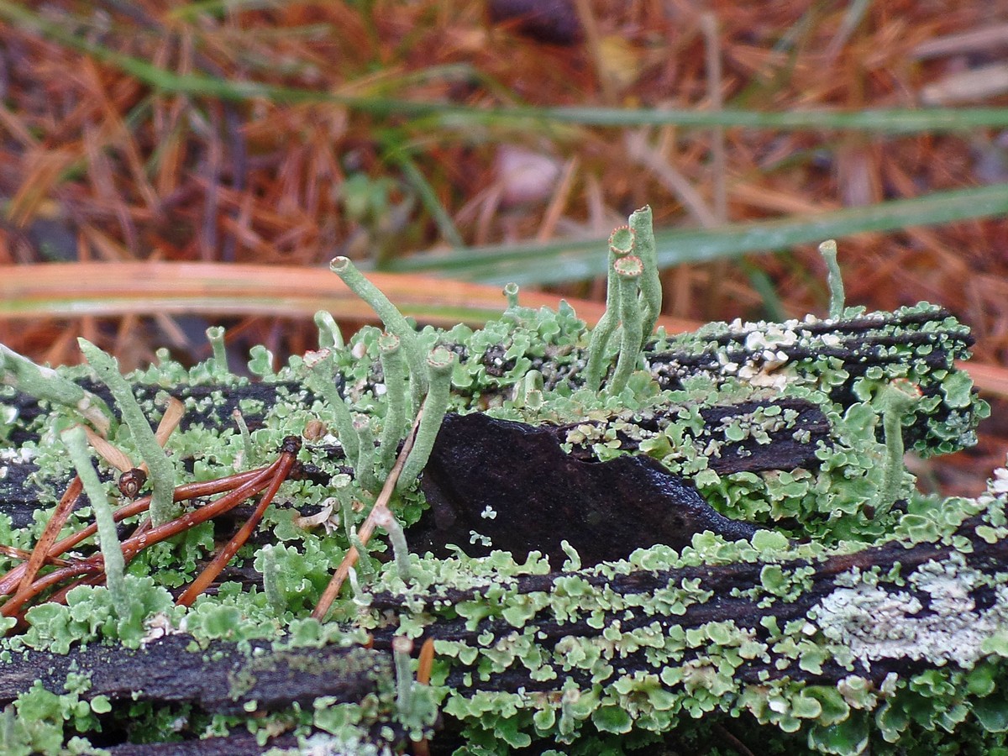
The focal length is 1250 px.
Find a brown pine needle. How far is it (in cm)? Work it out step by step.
Location: (366, 526)
Edge pixels: (317, 619), (422, 409)
Apparent span = √((422 − 317)² + (619 − 409)²) = 235 px
True span ≈ 2.7 cm
Distance from the camera = focal length × true span ÷ apparent span = 1250 × 2.7 ÷ 235 = 14.4 cm
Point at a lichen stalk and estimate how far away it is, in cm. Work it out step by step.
Location: (102, 520)
Edge pixels: (74, 427), (128, 615)
Apparent span = √((128 − 74)² + (615 − 427)²) = 196 px
True span ≈ 2.0 cm
Distance from the camera = focal length × true span ÷ apparent span = 1250 × 2.0 ÷ 196 = 12.8 cm
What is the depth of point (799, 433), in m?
0.149
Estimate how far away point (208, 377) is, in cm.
17.2
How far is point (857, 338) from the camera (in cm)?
16.2
